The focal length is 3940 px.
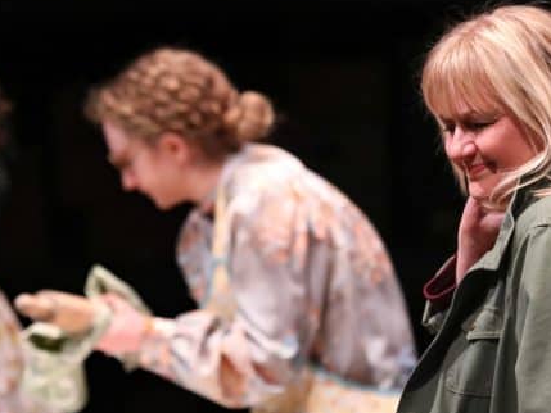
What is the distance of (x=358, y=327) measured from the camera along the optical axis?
6.53m

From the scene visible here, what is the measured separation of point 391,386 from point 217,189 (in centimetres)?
45

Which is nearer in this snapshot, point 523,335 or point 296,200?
point 523,335

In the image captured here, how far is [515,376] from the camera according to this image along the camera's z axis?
4358 millimetres

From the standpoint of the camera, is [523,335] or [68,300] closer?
[523,335]

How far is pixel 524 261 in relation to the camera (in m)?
4.34

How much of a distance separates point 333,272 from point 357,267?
5 centimetres

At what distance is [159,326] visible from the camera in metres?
6.43

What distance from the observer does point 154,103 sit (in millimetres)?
6636

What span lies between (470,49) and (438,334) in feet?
1.09

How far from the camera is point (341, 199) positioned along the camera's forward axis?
6599 millimetres

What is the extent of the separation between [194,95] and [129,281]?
164 inches

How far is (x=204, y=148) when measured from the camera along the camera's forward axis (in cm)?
670

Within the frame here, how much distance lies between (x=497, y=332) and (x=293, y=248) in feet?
6.30

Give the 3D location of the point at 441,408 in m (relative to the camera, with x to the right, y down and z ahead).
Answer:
(0.19, 0.23, 4.51)

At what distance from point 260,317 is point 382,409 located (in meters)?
0.35

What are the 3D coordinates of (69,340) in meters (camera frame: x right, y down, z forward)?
(-0.34, 0.23, 6.60)

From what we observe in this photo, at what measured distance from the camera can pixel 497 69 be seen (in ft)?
14.7

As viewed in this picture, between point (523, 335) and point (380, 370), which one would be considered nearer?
point (523, 335)

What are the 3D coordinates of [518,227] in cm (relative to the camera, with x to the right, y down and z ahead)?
(27, 2, 440)

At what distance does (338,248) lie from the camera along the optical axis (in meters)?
6.47
